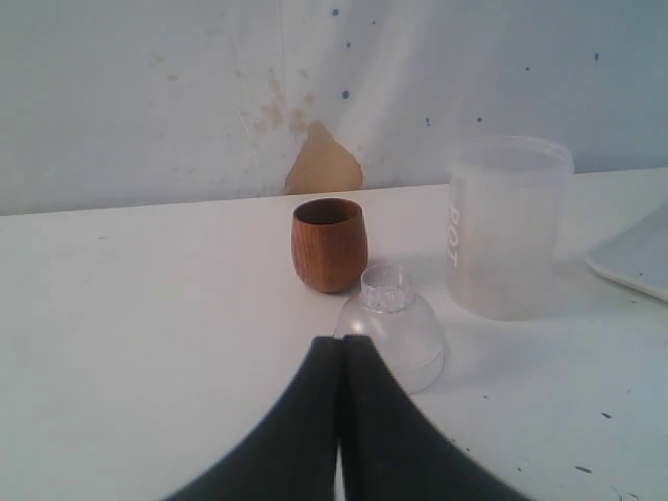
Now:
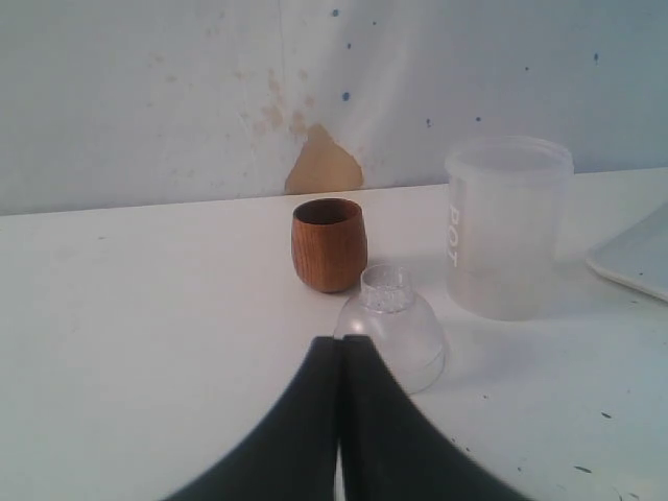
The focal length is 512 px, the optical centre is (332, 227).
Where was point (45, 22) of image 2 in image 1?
[44, 20]
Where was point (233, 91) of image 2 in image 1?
[233, 90]
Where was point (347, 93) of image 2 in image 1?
[346, 91]
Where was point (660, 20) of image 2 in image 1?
[660, 20]
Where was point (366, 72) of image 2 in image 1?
[367, 71]
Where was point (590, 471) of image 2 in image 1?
[590, 471]
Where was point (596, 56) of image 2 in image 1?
[596, 57]
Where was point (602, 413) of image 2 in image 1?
[602, 414]
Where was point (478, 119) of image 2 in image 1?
[479, 120]
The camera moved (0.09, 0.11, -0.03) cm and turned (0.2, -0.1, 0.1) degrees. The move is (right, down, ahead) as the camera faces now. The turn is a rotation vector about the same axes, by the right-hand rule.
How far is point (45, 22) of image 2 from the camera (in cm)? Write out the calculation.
In image 1: (44, 20)
Lens distortion: small
Corrected for the turn = (44, 20) rotated by (-0.2, 0.1, -0.1) degrees = (45, 23)
Parallax in y = 23 - 22 = 1 px, too small to triangulate
Estimated depth ~ 58.0 cm
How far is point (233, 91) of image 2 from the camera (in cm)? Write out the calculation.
In image 1: (233, 90)
Lens distortion: small
Corrected for the turn = (233, 90) rotated by (-0.2, 0.1, -0.1) degrees = (234, 92)
Parallax in x = 234 - 233 = 1 px, too small to triangulate
Estimated depth ~ 63.7 cm
